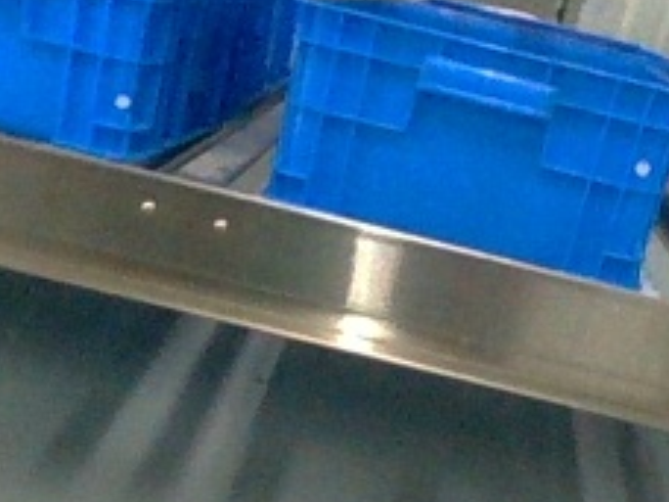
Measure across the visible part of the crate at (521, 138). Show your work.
Physical size ≈ 29.1 cm
Endpoints: (294, 81), (667, 176)
Size in pixels = √((667 − 294)² + (176 − 81)²) = 385 px
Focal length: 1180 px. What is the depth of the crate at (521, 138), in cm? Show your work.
Depth = focal length × physical size / size in pixels = 1180 × 29.1 / 385 = 89.2 cm
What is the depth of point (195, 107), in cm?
110.2
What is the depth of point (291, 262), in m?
0.880
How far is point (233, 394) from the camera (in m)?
1.350
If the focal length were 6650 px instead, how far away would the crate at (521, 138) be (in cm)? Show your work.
Depth = focal length × physical size / size in pixels = 6650 × 29.1 / 385 = 502.6 cm
